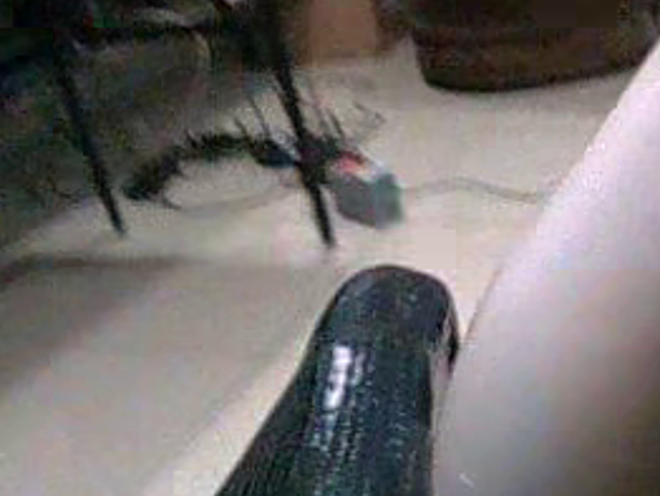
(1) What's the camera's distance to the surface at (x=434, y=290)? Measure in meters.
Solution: 0.086 meters
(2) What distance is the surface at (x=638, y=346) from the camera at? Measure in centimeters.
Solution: 5.4 centimeters
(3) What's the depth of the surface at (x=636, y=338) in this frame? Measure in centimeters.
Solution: 5.4 centimeters
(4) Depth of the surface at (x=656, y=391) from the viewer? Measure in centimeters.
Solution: 5.4 centimeters
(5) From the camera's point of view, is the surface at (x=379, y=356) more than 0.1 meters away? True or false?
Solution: false
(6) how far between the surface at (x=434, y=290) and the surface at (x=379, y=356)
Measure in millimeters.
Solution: 16 millimeters
